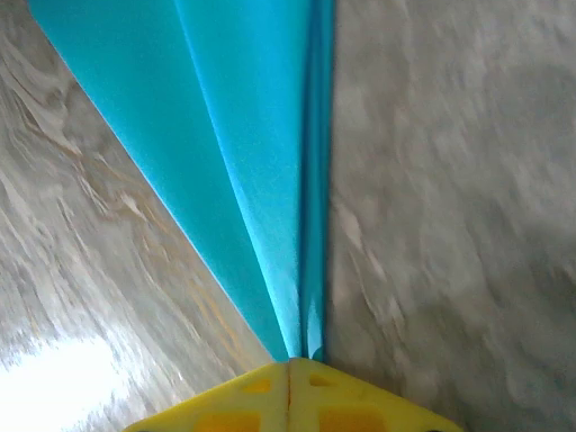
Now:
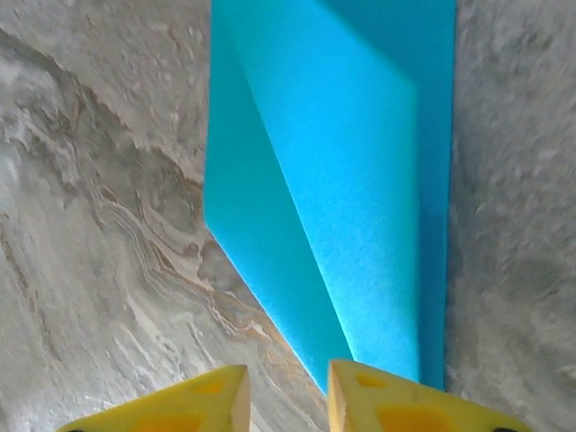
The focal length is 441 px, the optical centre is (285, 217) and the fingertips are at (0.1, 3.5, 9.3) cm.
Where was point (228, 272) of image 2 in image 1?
[96, 126]
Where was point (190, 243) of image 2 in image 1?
[53, 88]
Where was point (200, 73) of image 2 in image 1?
out of view
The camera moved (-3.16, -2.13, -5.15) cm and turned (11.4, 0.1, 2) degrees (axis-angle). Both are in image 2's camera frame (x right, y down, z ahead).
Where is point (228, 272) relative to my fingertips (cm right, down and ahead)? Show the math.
In image 1: (96, 126)
Lens distortion: small
With the camera's turn undone = (96, 126) rotated by (-11.4, -0.1, -2) degrees = (97, 221)
Shift in x = 97 − 228 = -131 px
Pixels from centre = 97 − 285 = -188 px
Depth = (focal length × move right − pixels from centre × move ahead) / shift = (441 × (-3.16) − (-188) × (-5.15)) / (-131) = (-1393.56 − 968.2) / (-131) = -2361.76 / (-131) = 18.0 cm
Right of the camera = (x − centre x) × depth / focal length = (228 − 285) × 18.0 / 441 = -2.3 cm
Down from the camera = (y − centre y) × depth / focal length = (272 − 217) × 18.0 / 441 = 2.2 cm
Offset = (right, down, depth) − fingertips = (-2.3, 2.2, 18.0) − (0.1, 3.5, 9.3) = (-2.4, -1.3, 8.7) cm
Between the fingers? no
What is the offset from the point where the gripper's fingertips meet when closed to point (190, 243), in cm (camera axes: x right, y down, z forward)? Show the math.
In image 1: (53, 88)
Lens distortion: small
With the camera's turn undone = (53, 88) rotated by (-11.4, -0.1, -2) degrees = (57, 187)
Shift in x = 57 − 190 = -133 px
Pixels from centre = 57 − 285 = -228 px
Depth = (focal length × move right − pixels from centre × move ahead) / shift = (441 × (-3.16) − (-228) × (-5.15)) / (-133) = (-1393.56 − 1174.2) / (-133) = -2567.76 / (-133) = 19.3 cm
Right of the camera = (x − centre x) × depth / focal length = (190 − 285) × 19.3 / 441 = -4.2 cm
Down from the camera = (y − centre y) × depth / focal length = (243 − 217) × 19.3 / 441 = 1.1 cm
Offset = (right, down, depth) − fingertips = (-4.2, 1.1, 19.3) − (0.1, 3.5, 9.3) = (-4.3, -2.4, 10.0) cm
Between the fingers? no
